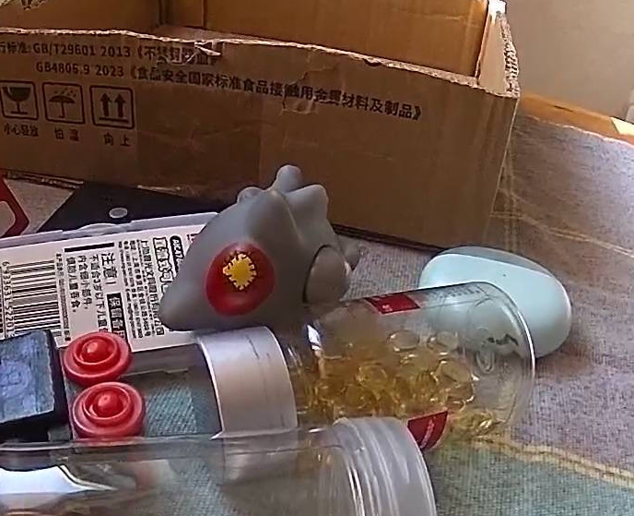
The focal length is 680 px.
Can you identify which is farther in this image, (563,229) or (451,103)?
(563,229)

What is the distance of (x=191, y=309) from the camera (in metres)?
0.187

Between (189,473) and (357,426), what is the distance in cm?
3.4

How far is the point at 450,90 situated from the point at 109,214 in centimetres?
14.7

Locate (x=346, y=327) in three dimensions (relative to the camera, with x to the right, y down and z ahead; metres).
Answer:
(0.008, 0.018, 0.181)

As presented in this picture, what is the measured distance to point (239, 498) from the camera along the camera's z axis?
11.1 centimetres

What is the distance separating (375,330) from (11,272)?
0.398 ft

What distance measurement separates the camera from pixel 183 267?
19.8 centimetres

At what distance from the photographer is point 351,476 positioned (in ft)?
0.391

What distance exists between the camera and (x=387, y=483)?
4.75 inches

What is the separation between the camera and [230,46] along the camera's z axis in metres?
0.260

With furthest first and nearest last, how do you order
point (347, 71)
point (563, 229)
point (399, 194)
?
1. point (563, 229)
2. point (399, 194)
3. point (347, 71)

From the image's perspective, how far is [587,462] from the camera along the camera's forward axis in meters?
0.206

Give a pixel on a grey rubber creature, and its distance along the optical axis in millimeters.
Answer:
[264, 258], 183 millimeters

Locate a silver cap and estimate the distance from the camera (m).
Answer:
(250, 381), 0.164 m

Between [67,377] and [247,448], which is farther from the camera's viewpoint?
[67,377]

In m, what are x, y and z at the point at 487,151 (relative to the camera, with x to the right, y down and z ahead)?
(0.067, -0.042, 0.263)

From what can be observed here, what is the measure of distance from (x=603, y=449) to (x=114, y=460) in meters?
0.169

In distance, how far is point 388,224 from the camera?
11.41 inches
